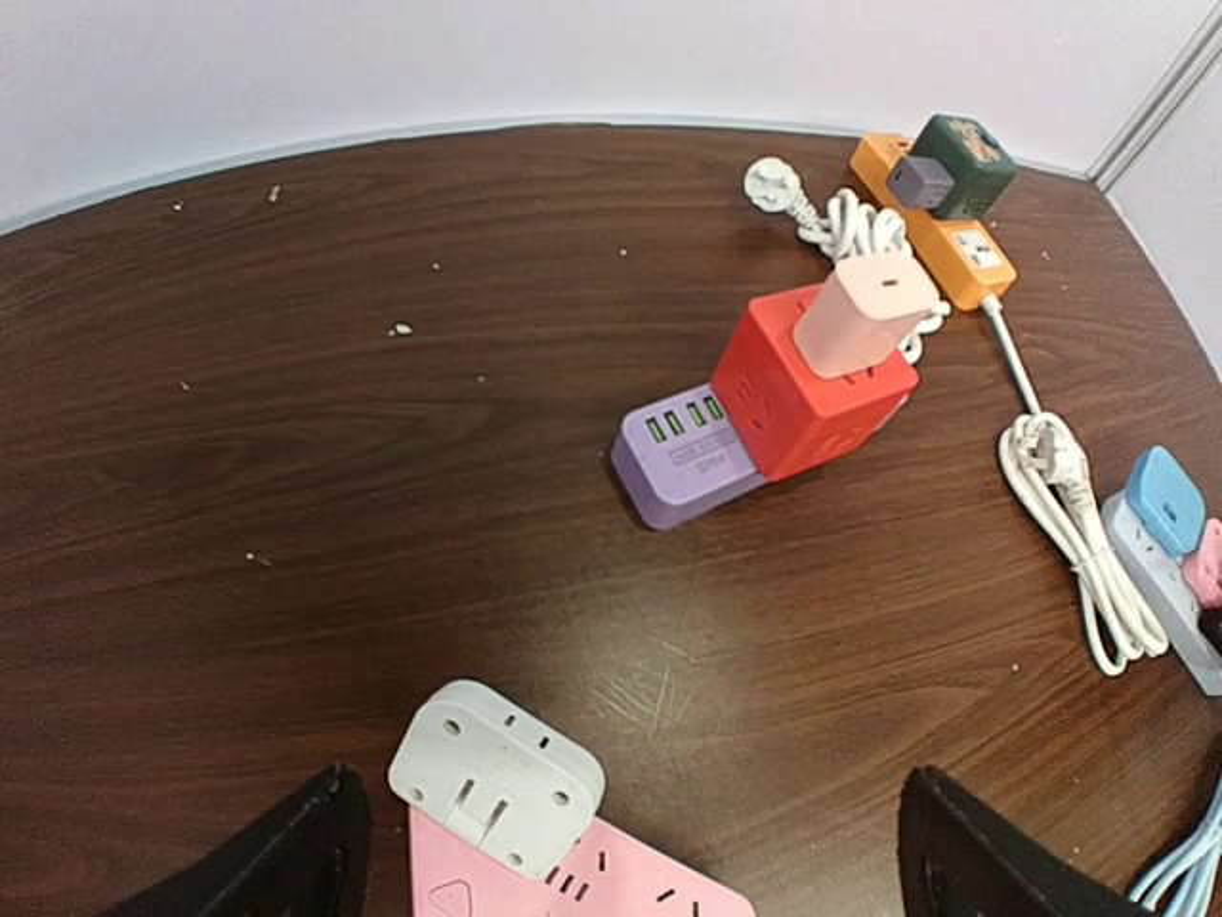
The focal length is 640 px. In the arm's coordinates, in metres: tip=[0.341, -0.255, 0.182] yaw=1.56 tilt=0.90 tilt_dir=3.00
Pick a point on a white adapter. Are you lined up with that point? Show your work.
White adapter: pixel (489, 772)
Going straight down, the gripper lands at: (579, 791)
Offset right in the image ~ -0.027 m
Offset up in the image ~ 0.005 m
Image right, in the arm's axes = (cos(yaw), sin(yaw)) = (cos(1.56), sin(1.56)) = (0.011, 1.000)
Image up, in the arm's axes = (-sin(yaw), cos(yaw)) = (-1.000, 0.011)
Move = offset right * image right + offset up * image up = -0.027 * (0.011, 1.000) + 0.005 * (-1.000, 0.011) = (-0.005, -0.027) m
New position = tip + move = (0.341, -0.255) + (-0.005, -0.027) = (0.336, -0.282) m
Length of the move = sqrt((-0.005)**2 + (-0.027)**2) = 0.027 m
Lined up (within 0.02 m)? 0.027 >= 0.02, so no
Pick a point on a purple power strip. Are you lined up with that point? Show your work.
Purple power strip: pixel (680, 459)
Going straight down, the gripper lands at: (579, 791)
Offset right in the image ~ 0.044 m
Offset up in the image ~ 0.140 m
Image right, in the arm's axes = (cos(yaw), sin(yaw)) = (cos(1.56), sin(1.56)) = (0.011, 1.000)
Image up, in the arm's axes = (-sin(yaw), cos(yaw)) = (-1.000, 0.011)
Move = offset right * image right + offset up * image up = 0.044 * (0.011, 1.000) + 0.140 * (-1.000, 0.011) = (-0.140, 0.046) m
New position = tip + move = (0.341, -0.255) + (-0.140, 0.046) = (0.201, -0.209) m
Length of the move = sqrt((-0.140)**2 + 0.046**2) = 0.147 m
Lined up (within 0.02 m)? 0.147 >= 0.02, so no
